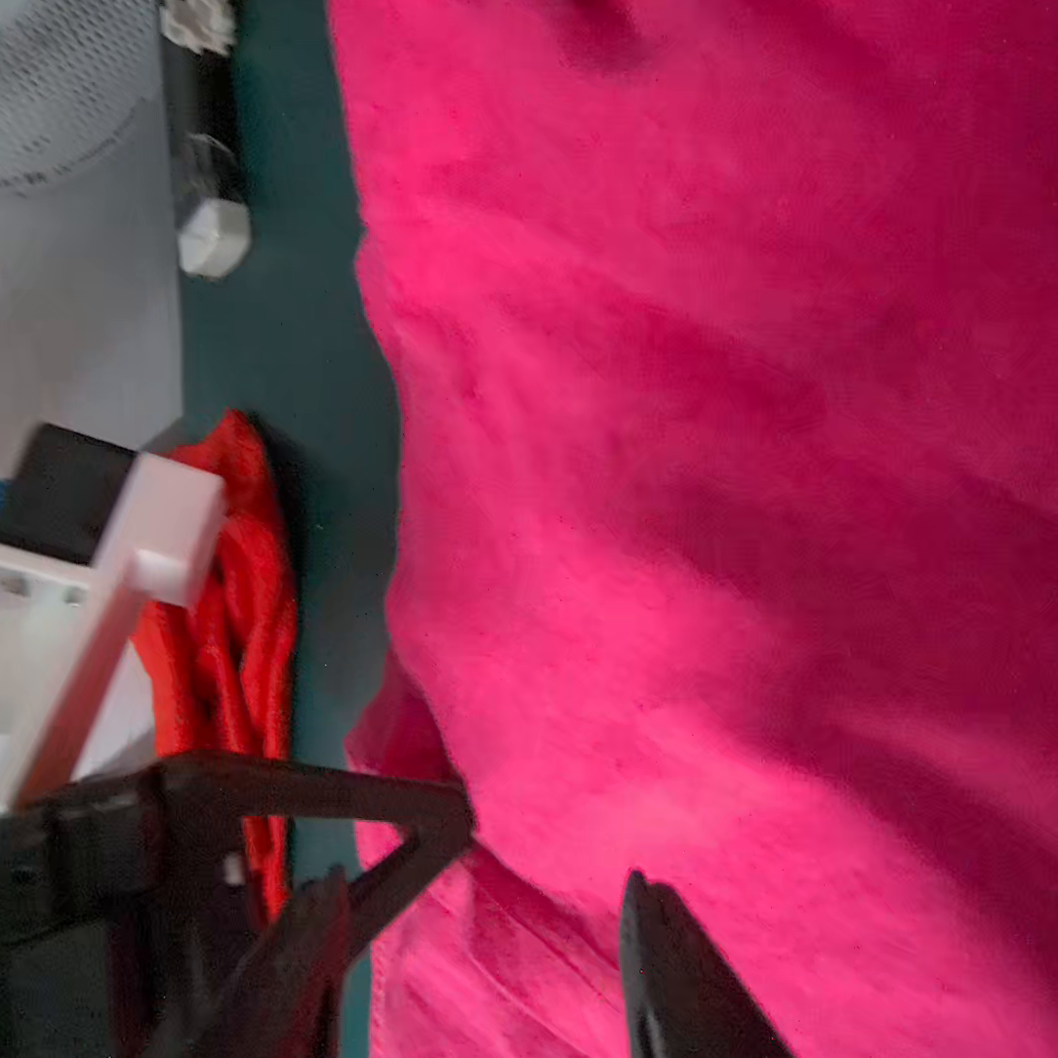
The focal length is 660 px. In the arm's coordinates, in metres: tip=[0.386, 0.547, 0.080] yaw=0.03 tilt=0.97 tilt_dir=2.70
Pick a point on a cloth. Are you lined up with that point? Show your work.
Cloth: at (874, 296)
Spot straight below the gripper: (679, 819)
Error right in the picture ≈ 0.034 m
Error up in the picture ≈ 0.084 m
Picture right, in the arm's axes = (cos(yaw), sin(yaw)) = (cos(0.03), sin(0.03)) = (1.000, 0.030)
Picture up, in the arm's axes = (-sin(yaw), cos(yaw)) = (-0.030, 1.000)
Move = error right × picture right + error up × picture up = 0.034 × (1.000, 0.030) + 0.084 × (-0.030, 1.000) = (0.031, 0.085) m
Target = tip + move = (0.386, 0.547) + (0.031, 0.085) = (0.417, 0.632) m
Length of the move = √(0.031² + 0.085²) = 0.090 m
Lined up (within 0.02 m)? 0.090 ≥ 0.02, so no
